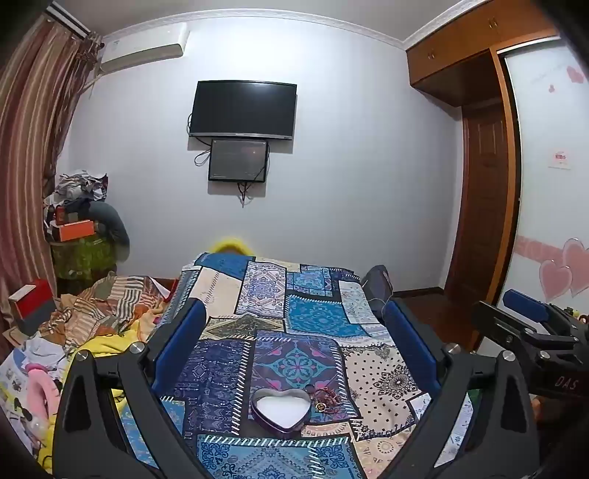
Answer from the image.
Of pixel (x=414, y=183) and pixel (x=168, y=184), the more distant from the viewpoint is pixel (x=414, y=183).
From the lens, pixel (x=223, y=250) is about 1.61 m away.
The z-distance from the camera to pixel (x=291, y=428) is 0.25 m.
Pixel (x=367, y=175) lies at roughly 1.68 m from the camera.
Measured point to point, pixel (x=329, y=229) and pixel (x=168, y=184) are 1.27 m apart.
